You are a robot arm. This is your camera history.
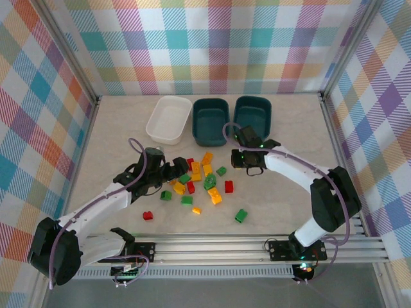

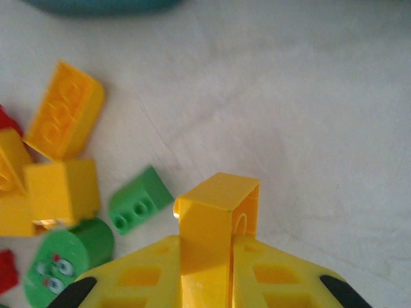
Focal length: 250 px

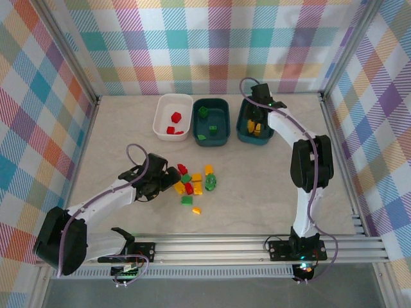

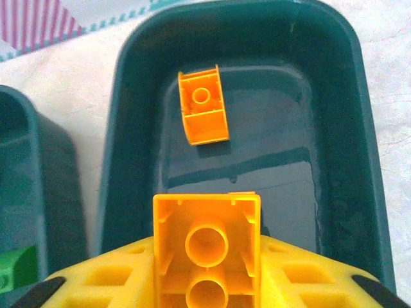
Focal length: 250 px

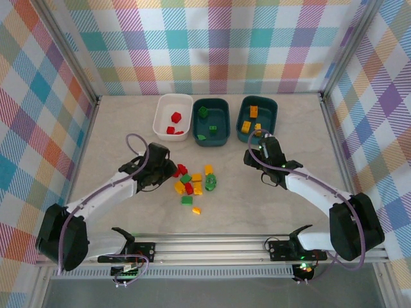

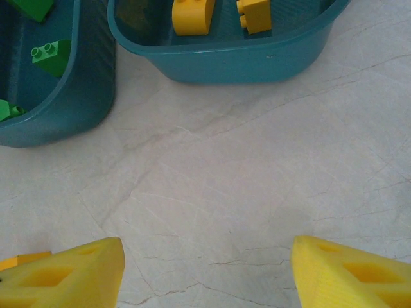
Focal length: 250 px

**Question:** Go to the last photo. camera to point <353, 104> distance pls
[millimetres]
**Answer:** 178 millimeters.

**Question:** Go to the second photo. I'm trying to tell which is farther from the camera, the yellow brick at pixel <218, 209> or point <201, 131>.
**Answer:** Point <201, 131>.

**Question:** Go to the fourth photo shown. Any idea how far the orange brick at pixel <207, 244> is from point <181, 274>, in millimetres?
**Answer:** 13 millimeters.

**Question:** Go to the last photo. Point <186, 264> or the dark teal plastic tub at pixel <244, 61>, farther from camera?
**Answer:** Point <186, 264>.

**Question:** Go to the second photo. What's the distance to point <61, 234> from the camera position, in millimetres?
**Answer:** 162 millimeters.

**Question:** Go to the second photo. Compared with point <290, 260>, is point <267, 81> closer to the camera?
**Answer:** No.

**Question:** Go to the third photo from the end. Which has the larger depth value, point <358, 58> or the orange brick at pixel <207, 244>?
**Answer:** Point <358, 58>.

